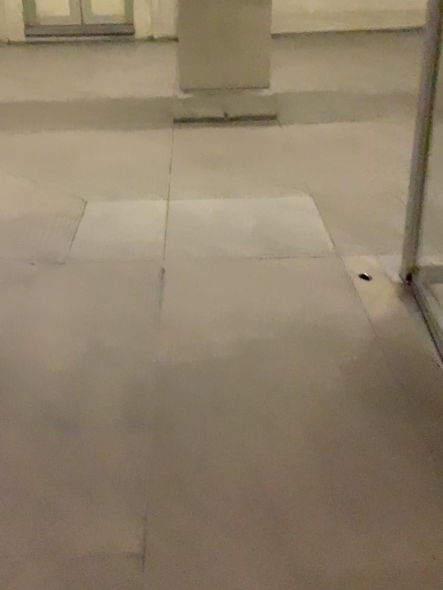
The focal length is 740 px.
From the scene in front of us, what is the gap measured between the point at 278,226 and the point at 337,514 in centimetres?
204

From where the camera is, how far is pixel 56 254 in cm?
361

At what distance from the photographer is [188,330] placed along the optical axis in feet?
9.72

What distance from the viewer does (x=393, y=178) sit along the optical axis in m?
4.60

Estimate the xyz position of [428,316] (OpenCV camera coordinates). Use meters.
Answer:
(0.84, 0.09, 3.07)

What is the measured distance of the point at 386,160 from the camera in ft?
16.0

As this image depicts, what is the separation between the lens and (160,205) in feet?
13.7

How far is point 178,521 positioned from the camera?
6.67 feet

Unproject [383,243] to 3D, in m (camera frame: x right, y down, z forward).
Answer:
(0.80, -0.25, 3.69)

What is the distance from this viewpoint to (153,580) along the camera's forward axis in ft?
6.11

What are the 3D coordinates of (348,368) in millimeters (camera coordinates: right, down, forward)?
(452, 261, 2696)

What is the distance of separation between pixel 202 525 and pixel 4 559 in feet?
1.69

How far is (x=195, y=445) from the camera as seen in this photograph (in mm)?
2324

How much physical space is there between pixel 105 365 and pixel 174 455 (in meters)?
0.59

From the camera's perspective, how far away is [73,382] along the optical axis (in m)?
2.64

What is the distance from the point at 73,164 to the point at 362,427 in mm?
3135
